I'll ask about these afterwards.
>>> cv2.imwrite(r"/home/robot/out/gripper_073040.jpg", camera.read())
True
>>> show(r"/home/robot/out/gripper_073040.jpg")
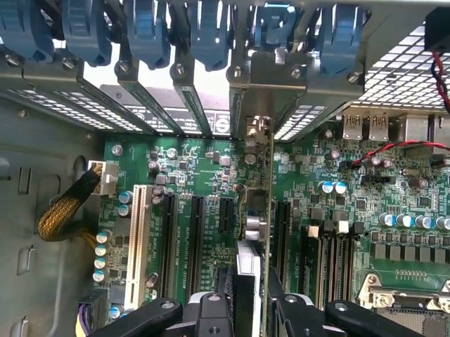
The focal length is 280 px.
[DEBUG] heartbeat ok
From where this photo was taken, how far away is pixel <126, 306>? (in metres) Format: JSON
{"answer_m": 0.190}
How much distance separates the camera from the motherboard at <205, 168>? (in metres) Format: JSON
{"answer_m": 0.207}
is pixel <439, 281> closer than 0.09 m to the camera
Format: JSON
{"answer": false}
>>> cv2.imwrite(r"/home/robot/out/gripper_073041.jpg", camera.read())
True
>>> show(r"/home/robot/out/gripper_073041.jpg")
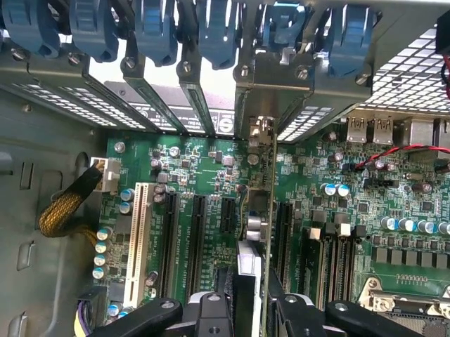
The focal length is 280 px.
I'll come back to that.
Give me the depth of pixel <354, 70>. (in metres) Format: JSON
{"answer_m": 0.089}
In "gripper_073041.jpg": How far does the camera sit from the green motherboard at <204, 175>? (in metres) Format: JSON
{"answer_m": 0.206}
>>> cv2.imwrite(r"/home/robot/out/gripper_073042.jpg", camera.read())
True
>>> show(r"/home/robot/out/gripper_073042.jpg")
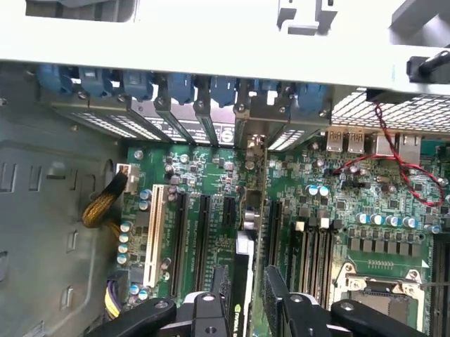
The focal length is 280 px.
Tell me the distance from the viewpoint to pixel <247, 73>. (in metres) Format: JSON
{"answer_m": 0.098}
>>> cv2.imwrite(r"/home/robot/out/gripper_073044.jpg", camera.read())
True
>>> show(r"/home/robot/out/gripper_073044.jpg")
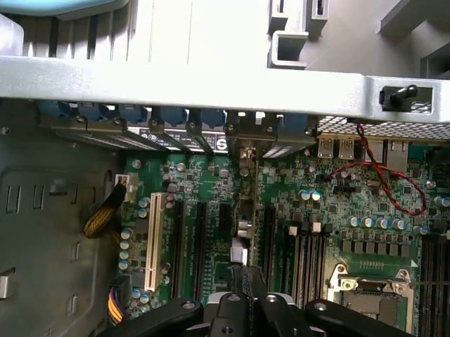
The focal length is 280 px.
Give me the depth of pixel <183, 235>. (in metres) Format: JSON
{"answer_m": 0.254}
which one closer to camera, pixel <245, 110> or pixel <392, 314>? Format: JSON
{"answer": "pixel <245, 110>"}
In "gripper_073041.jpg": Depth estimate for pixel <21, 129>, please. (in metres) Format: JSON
{"answer_m": 0.135}
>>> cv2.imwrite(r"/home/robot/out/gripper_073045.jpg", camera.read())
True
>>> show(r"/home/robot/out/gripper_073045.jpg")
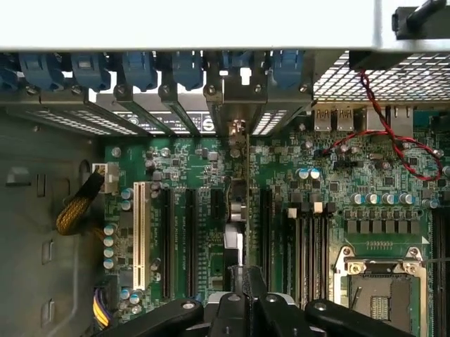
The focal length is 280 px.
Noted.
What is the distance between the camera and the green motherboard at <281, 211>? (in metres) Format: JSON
{"answer_m": 0.232}
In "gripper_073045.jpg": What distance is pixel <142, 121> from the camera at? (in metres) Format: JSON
{"answer_m": 0.183}
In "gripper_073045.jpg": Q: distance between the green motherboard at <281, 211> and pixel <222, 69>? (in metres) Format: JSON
{"answer_m": 0.143}
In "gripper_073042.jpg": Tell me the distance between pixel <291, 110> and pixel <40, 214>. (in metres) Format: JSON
{"answer_m": 0.148}
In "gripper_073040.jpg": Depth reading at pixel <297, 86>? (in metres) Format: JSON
{"answer_m": 0.097}
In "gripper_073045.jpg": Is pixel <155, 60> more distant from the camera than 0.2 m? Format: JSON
{"answer": false}
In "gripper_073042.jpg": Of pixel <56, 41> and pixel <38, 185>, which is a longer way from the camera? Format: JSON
{"answer": "pixel <38, 185>"}
